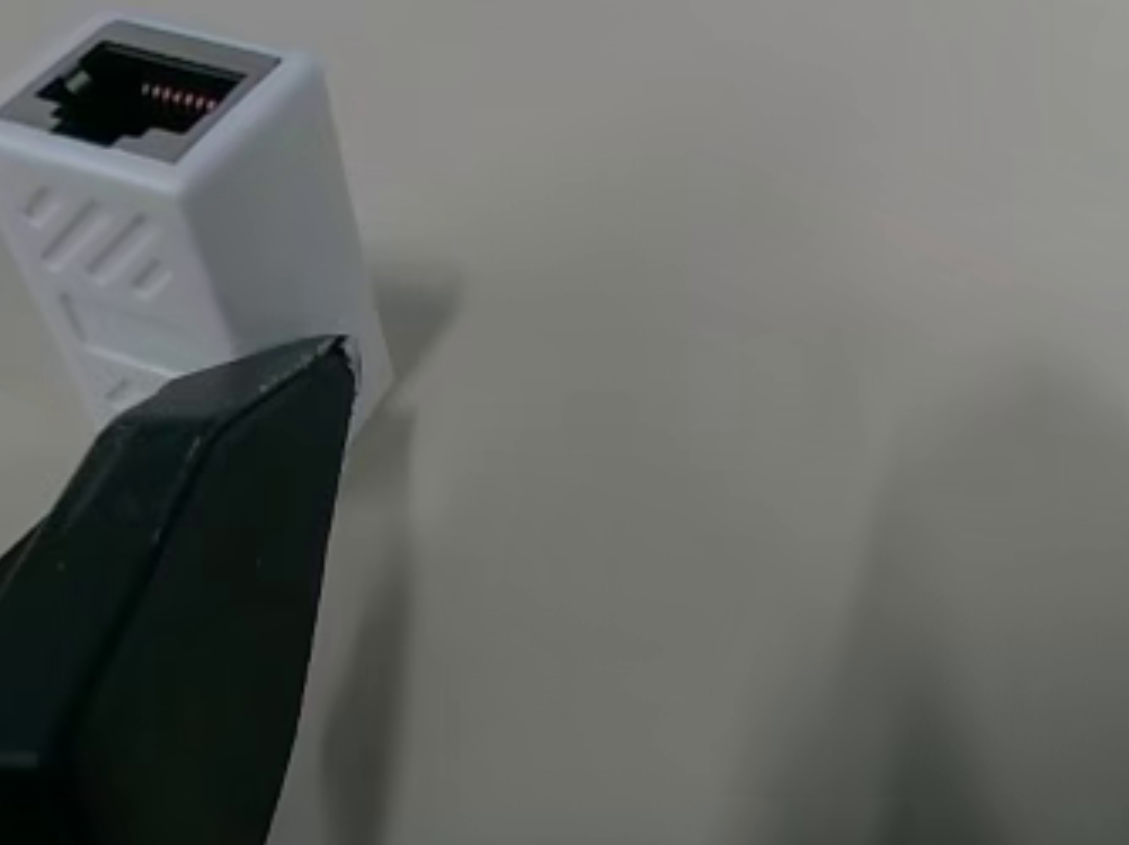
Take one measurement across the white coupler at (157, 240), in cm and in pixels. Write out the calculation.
Physical size ≈ 2.5 cm
Edge pixels: (20, 273), (350, 196)
Size in pixels = √((350 − 20)² + (273 − 196)²) = 339 px
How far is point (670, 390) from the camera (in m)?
0.116
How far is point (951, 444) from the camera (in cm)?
11.0
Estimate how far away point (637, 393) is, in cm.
11.6
